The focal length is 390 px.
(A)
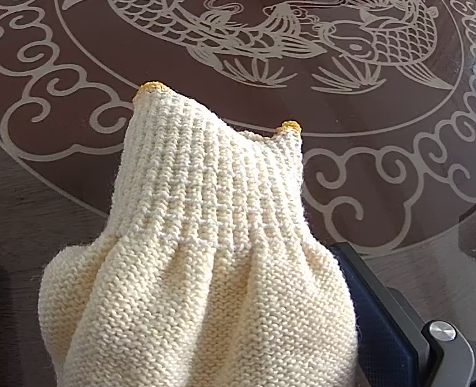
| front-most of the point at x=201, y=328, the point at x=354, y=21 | point at x=201, y=328 |
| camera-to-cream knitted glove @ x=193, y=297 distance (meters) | 0.077 |
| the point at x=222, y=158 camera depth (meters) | 0.094 |
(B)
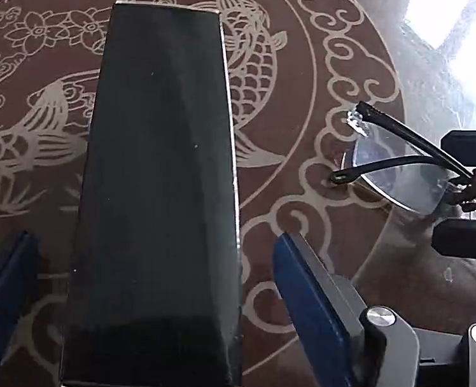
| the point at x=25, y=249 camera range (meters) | 0.100 |
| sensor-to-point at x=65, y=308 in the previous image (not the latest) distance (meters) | 0.074 |
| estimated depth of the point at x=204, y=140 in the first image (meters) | 0.095 |
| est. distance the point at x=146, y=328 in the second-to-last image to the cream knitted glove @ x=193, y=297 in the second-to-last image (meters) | 0.012 |
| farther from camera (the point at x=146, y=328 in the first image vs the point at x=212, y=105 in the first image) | point at x=212, y=105 in the first image |
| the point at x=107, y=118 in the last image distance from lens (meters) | 0.092 |
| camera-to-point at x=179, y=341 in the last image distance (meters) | 0.079 |
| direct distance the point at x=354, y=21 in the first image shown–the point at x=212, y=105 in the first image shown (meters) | 0.107 |
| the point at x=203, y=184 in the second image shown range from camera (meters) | 0.092 |
